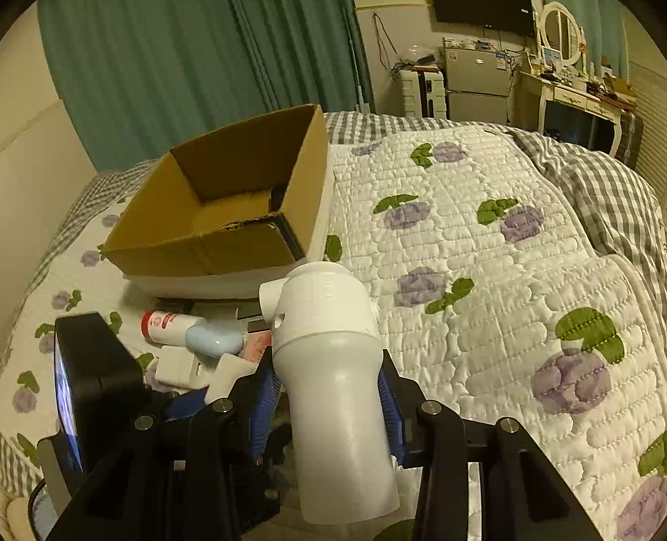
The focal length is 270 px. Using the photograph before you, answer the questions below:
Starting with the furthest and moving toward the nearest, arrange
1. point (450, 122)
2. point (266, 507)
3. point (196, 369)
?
point (450, 122) → point (196, 369) → point (266, 507)

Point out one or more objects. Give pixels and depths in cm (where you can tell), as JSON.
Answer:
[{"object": "box", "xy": [222, 209], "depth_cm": 36.5}, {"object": "grey checked cover", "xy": [592, 173]}, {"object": "white plastic bottle", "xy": [332, 385], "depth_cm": 8.1}]

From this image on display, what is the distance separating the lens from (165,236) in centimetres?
30.8

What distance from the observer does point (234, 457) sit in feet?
0.189

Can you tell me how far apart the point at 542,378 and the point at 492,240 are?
137mm

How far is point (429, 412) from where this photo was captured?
70mm

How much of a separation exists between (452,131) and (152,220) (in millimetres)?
420

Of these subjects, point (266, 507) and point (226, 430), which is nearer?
point (226, 430)

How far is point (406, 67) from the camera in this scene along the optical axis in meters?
1.345

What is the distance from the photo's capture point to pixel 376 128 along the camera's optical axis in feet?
1.354

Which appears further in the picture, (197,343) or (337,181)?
(337,181)

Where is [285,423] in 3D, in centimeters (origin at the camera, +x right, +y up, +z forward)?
(-3.2, -10.4, 16.2)

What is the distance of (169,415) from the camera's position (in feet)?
0.500

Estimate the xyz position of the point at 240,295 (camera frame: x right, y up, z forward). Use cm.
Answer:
(-8.6, -2.3, 23.9)

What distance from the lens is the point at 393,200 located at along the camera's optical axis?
29.1 centimetres

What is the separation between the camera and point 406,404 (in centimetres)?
7.6

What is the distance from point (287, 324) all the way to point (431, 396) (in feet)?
0.383

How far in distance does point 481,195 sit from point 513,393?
201mm
